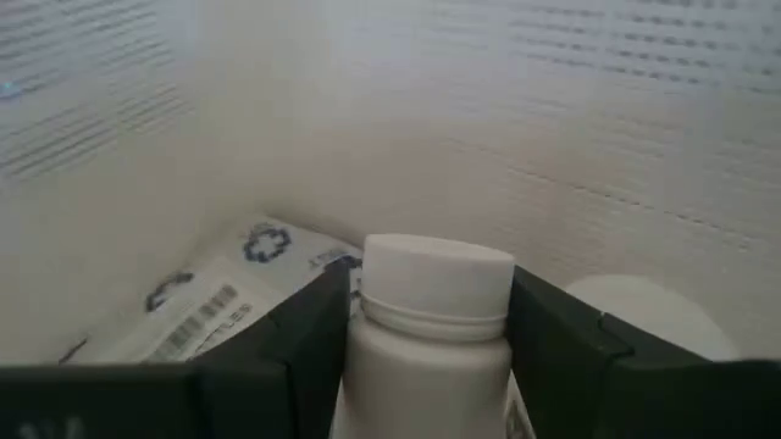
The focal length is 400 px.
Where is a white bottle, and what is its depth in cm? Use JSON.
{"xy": [427, 370], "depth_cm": 7.9}
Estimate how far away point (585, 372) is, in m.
0.066
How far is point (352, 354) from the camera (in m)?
0.088
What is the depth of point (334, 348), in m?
0.084
